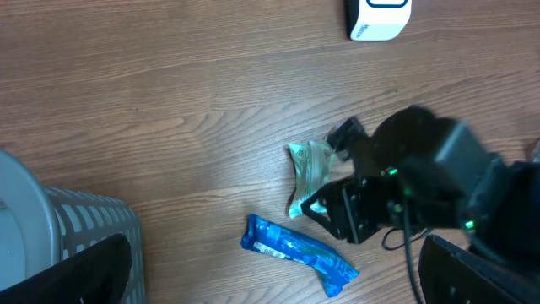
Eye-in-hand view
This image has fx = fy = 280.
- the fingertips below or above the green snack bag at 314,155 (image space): Below.
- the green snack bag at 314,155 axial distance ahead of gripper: 0.320 m.
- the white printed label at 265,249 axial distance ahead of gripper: 0.228 m.
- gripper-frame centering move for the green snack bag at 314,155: 0.068 m right, 0.125 m down.
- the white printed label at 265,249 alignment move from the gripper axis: 0.009 m left, 0.232 m down.
